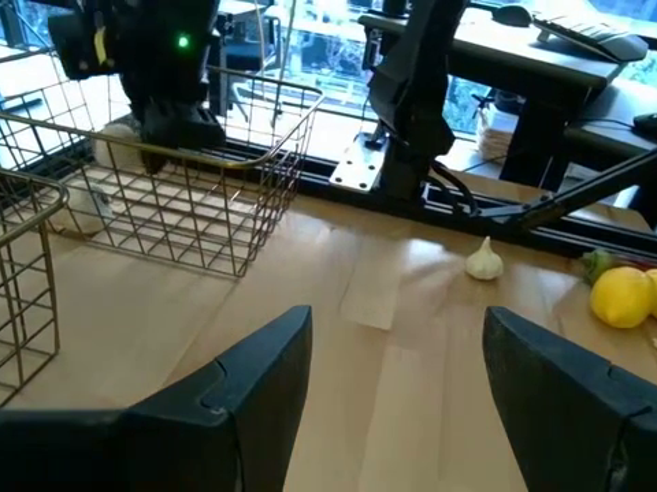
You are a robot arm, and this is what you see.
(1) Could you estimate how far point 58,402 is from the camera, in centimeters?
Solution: 28.2 cm.
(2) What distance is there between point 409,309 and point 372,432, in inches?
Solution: 5.1 in.
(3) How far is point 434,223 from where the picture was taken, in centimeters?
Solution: 50.8 cm.
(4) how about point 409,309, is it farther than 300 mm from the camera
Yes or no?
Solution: Yes.
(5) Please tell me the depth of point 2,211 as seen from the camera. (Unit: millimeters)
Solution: 422 mm.
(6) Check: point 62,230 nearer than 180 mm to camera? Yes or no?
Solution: No.
